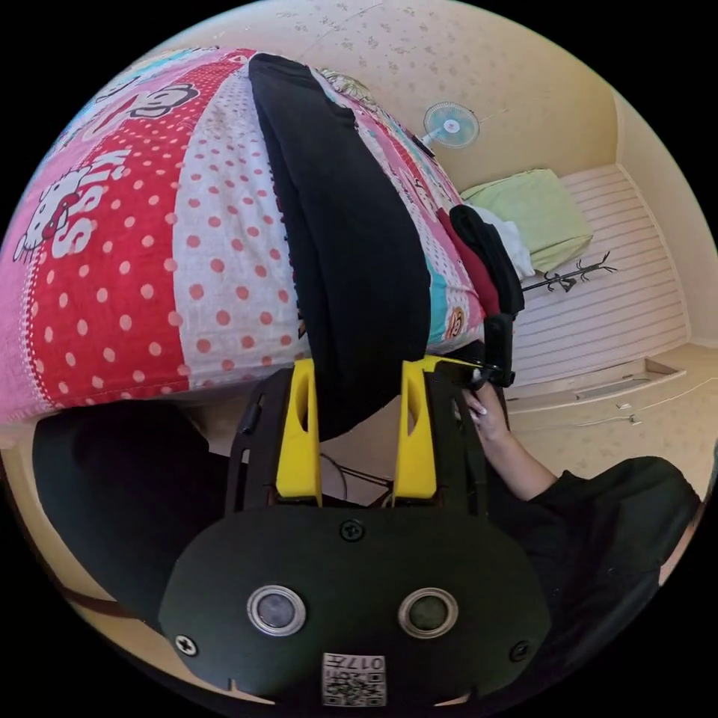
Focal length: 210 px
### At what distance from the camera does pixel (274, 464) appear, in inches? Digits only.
2.7

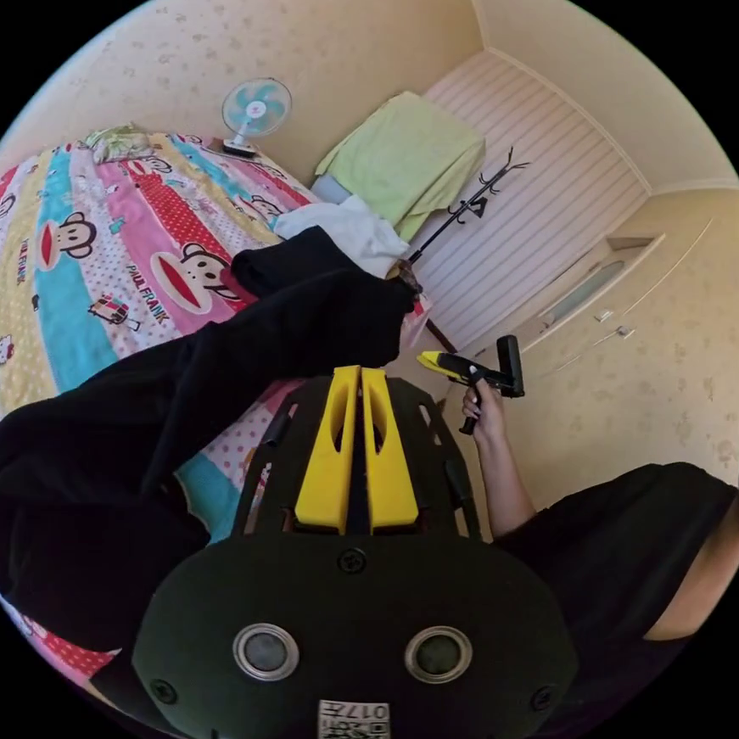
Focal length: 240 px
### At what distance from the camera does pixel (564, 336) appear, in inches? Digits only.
41.6

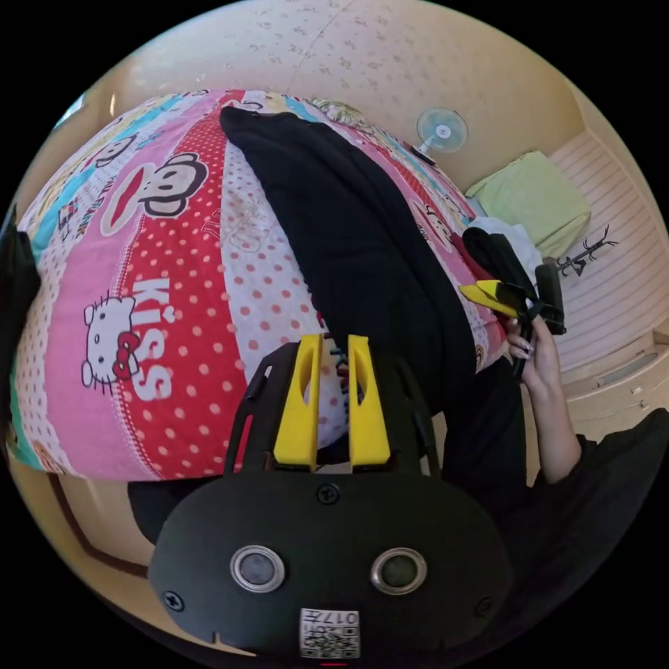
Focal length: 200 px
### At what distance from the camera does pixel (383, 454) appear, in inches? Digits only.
2.5

